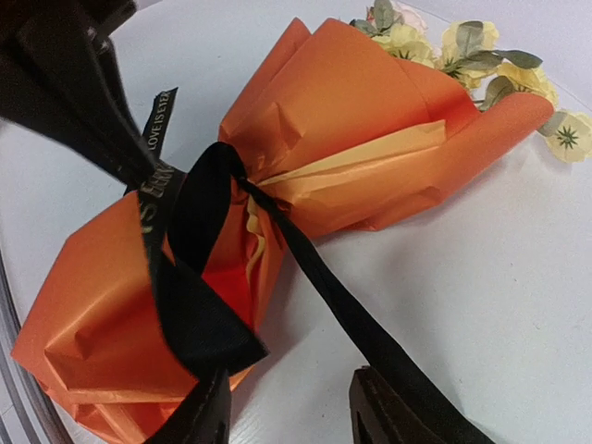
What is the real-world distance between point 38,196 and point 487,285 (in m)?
0.410

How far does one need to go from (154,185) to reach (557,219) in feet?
1.053

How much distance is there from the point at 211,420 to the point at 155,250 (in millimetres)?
58

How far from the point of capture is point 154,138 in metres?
0.281

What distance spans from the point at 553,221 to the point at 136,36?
0.614 metres

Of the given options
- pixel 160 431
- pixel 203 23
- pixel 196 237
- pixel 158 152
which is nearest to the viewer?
pixel 160 431

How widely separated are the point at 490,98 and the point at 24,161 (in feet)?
1.559

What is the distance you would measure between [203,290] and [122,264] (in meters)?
0.041

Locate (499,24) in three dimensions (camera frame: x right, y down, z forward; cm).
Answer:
(36.2, -34.1, 39.1)

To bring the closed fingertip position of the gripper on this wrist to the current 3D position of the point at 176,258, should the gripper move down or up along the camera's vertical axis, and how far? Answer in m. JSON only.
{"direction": "up", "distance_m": 0.037}

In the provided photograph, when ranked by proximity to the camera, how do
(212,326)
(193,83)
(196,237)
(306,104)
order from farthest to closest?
(193,83) > (306,104) > (196,237) > (212,326)

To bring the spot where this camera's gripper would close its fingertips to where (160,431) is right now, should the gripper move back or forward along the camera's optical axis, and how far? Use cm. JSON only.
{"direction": "back", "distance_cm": 3.6}

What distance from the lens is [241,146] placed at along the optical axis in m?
0.181

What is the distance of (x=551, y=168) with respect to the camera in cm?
25.7

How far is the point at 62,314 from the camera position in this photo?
4.51 inches

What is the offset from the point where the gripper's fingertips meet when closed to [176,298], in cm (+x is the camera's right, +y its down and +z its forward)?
(-4.4, -2.3, 1.8)

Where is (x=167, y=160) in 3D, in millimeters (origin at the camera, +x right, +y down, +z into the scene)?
(-108, -55, 267)

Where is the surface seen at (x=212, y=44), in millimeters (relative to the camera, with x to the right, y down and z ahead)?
(-104, -241, 378)

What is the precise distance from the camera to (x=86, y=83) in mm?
87

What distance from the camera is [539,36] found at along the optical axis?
0.348 metres

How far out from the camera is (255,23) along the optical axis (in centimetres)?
41.0

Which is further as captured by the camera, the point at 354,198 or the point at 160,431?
the point at 354,198

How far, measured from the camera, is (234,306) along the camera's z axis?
0.458 ft

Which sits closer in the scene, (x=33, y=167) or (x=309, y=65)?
(x=309, y=65)

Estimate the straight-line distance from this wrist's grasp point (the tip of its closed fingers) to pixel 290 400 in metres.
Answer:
0.091

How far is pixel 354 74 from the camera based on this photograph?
0.526 feet

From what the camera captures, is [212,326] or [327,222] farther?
[327,222]
